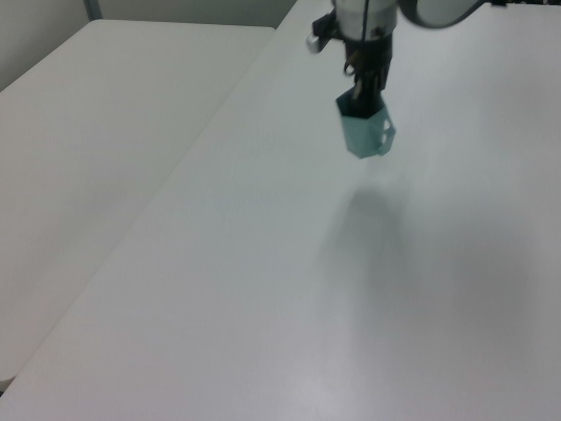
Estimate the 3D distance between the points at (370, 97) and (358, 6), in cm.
18.2
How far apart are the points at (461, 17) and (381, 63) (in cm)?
18.0
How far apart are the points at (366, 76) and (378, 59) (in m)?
0.035
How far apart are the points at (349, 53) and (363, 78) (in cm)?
4.5
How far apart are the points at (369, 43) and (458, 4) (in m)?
0.180
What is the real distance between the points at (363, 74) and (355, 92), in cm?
3.1
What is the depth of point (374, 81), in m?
1.020
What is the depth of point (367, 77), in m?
1.006
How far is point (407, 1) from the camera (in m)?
0.817
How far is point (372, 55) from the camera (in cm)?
97.1
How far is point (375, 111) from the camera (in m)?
1.101
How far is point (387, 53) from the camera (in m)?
0.980
